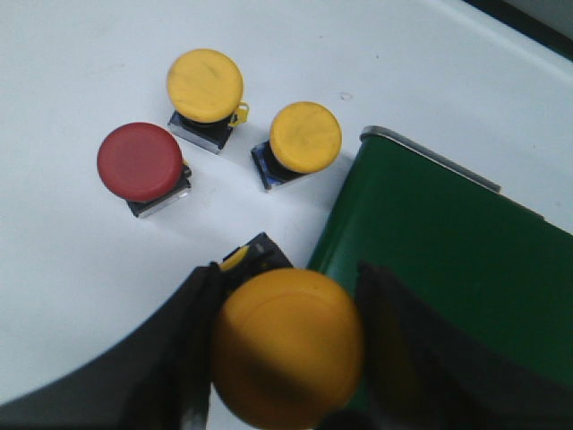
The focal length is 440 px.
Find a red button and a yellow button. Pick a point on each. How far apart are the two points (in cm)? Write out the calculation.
Red button: pixel (140, 160), depth ≈ 20.8 cm
Yellow button: pixel (305, 129), depth ≈ 22.5 cm
Offset across the image ≈ 8.1 cm
Depth offset = 22.5 - 20.8 = 1.7 cm
Total distance = sqrt(offset across the image^2 + depth offset^2) = sqrt(8.1^2 + 1.7^2) = 8.3 cm
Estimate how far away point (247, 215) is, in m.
0.29
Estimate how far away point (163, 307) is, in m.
0.10
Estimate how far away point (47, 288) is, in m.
0.26
